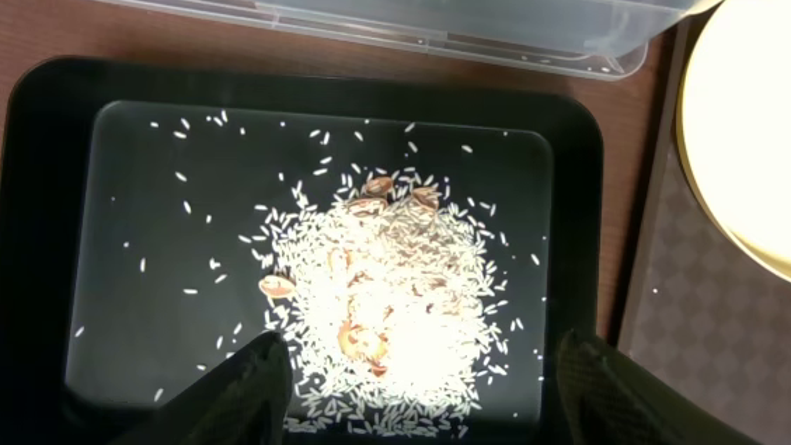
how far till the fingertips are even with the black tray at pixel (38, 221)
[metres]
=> Approx. 0.11 m.
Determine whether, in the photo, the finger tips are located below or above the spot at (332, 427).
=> Above.
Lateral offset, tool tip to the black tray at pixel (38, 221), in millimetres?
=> 179 mm to the left.
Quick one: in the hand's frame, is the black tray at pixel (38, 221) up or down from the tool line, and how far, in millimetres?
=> 33 mm down.
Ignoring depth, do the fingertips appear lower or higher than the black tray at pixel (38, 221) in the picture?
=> Lower.
